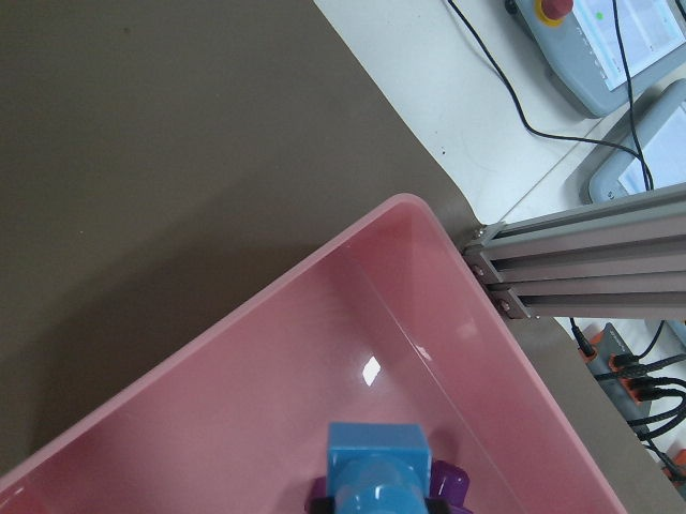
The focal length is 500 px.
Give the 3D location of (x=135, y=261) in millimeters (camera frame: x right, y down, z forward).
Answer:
(-121, 1, 291)

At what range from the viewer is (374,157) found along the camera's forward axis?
1.141 feet

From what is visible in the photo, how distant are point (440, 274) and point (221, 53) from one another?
20.0cm

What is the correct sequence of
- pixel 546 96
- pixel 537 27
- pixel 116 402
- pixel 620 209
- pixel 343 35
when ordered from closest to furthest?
1. pixel 116 402
2. pixel 620 209
3. pixel 343 35
4. pixel 537 27
5. pixel 546 96

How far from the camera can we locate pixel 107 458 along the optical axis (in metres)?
0.28

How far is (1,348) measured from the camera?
0.869 feet

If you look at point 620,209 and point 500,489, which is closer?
point 620,209

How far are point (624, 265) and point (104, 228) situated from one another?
282mm

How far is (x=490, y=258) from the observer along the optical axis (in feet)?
1.11

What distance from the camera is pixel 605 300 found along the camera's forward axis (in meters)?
0.28

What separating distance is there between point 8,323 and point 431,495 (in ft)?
0.87

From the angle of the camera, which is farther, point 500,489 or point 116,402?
point 500,489

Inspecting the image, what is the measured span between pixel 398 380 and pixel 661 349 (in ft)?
1.26

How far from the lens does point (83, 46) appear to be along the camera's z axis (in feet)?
0.96

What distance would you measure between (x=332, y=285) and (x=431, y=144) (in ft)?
0.76

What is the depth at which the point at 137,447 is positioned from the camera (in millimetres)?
281

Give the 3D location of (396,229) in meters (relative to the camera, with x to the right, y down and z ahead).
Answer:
(0.028, -0.016, 0.269)

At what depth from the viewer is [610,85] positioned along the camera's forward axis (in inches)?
21.02

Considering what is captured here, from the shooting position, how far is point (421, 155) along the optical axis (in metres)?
0.36

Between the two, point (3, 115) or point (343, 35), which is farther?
point (343, 35)

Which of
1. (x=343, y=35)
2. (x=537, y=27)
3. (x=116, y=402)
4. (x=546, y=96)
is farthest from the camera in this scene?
(x=546, y=96)

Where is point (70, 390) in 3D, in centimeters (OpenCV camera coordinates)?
(-15.0, 7.2, 27.4)

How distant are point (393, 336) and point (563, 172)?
325 millimetres
